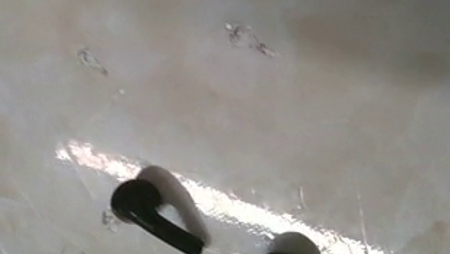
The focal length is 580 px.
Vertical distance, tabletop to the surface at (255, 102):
0.0 cm
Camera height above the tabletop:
15.7 cm
